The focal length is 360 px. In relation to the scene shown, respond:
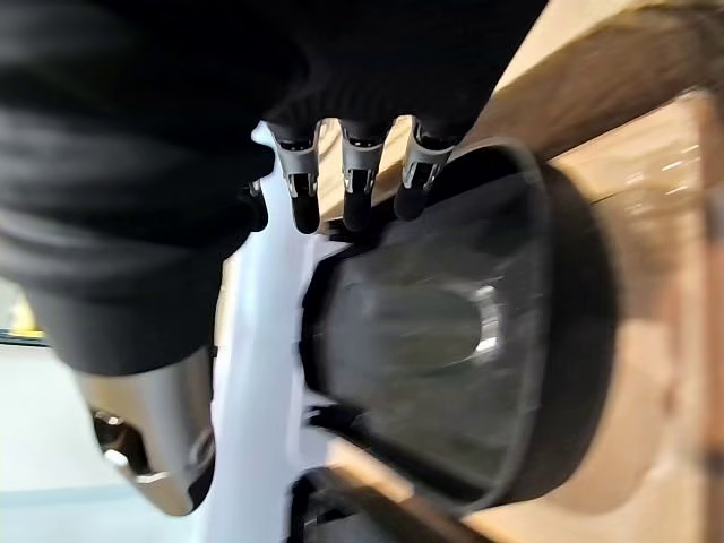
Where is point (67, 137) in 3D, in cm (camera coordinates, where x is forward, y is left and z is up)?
(4.4, 3.4, 1.8)

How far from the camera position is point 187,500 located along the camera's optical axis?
0.283 ft

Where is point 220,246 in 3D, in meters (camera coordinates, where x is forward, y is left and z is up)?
(0.062, 0.022, 0.007)

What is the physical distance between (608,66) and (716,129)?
1.85 inches

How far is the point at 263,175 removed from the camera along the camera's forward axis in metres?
0.066

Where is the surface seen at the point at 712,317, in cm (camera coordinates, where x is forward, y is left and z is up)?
(12.3, -12.8, -1.0)

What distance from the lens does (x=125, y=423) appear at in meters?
0.072

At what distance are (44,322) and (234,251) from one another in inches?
1.23

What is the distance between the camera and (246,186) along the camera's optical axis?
6.3cm

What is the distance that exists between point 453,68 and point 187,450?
9.8cm

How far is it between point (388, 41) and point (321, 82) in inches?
0.56

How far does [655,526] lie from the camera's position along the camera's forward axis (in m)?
0.128

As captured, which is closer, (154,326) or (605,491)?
(154,326)

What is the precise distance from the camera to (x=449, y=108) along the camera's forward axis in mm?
85

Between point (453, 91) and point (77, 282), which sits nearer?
point (77, 282)

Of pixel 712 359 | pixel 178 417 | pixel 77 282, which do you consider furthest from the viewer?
pixel 712 359

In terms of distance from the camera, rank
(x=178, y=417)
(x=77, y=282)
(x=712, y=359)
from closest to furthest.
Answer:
(x=77, y=282) → (x=178, y=417) → (x=712, y=359)

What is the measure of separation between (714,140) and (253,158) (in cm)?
17.3

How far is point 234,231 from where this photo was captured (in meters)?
0.064

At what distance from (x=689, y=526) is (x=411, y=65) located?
172 mm

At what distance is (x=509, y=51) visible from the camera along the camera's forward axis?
0.069 m

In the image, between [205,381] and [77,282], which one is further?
[205,381]

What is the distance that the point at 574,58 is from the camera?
0.483ft
